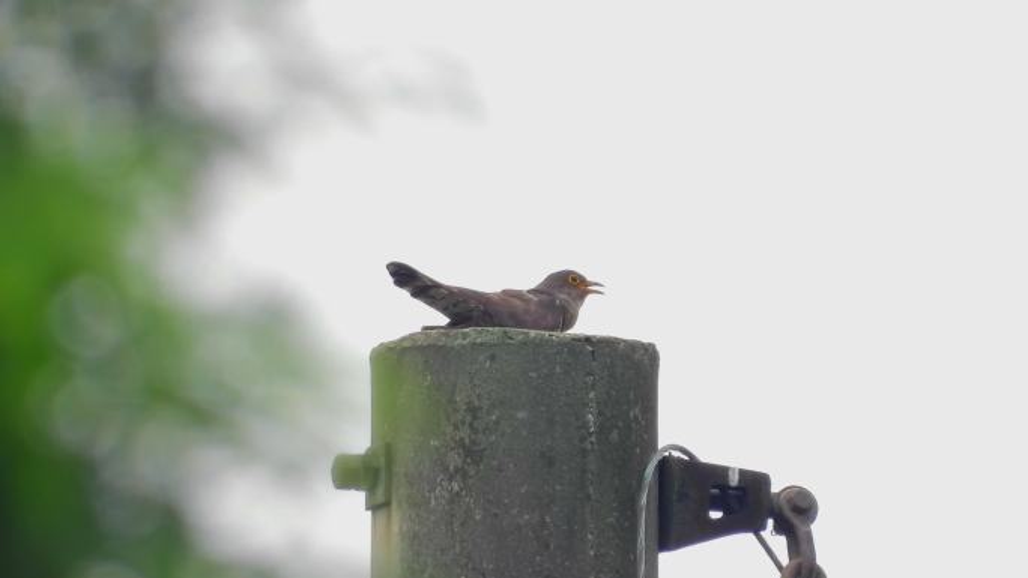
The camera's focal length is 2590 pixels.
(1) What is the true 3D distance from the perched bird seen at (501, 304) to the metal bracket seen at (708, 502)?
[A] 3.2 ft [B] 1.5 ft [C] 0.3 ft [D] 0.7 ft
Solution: [B] 1.5 ft
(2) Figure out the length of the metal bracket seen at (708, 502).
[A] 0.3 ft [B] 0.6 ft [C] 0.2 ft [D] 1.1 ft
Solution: [A] 0.3 ft
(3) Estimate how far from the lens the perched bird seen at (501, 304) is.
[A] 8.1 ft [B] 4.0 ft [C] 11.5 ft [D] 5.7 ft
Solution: [A] 8.1 ft
